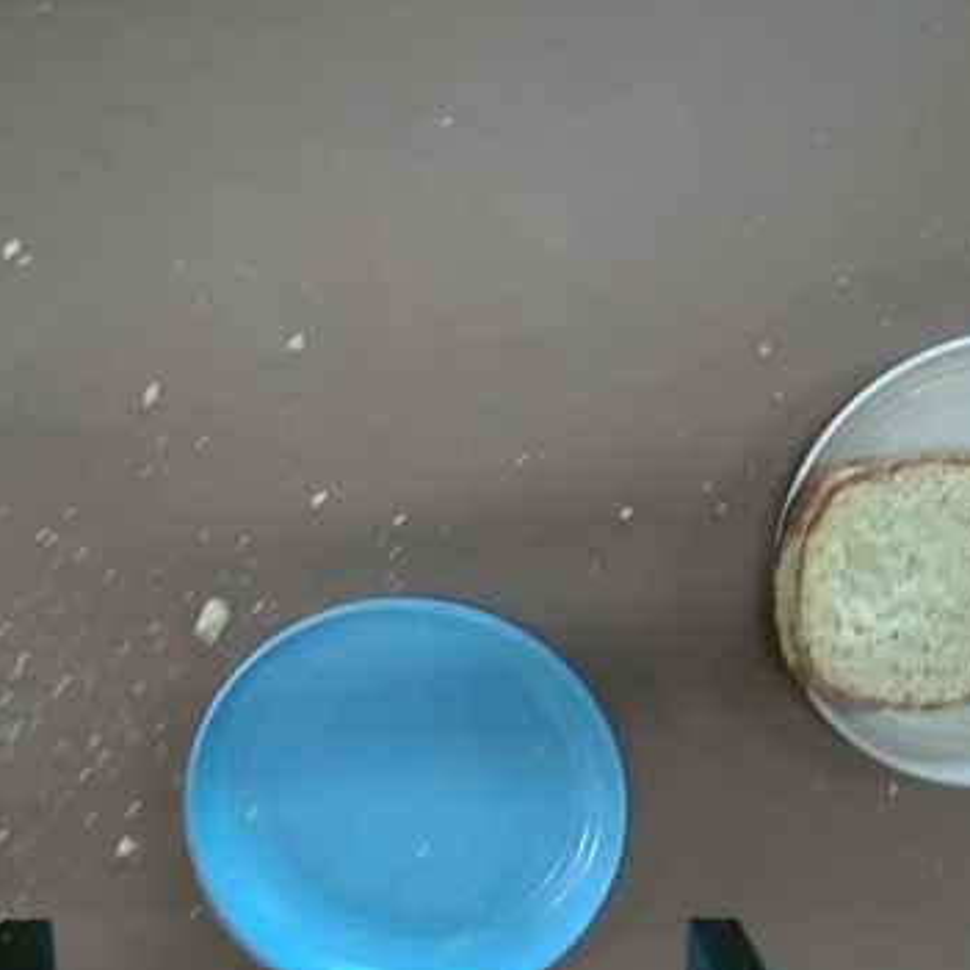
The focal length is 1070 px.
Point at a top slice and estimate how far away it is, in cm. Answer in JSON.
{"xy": [935, 573], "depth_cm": 44.4}
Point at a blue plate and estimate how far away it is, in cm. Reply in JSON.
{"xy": [407, 788], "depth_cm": 49.8}
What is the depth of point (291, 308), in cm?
46.5
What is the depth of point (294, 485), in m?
0.479
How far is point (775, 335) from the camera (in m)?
0.461
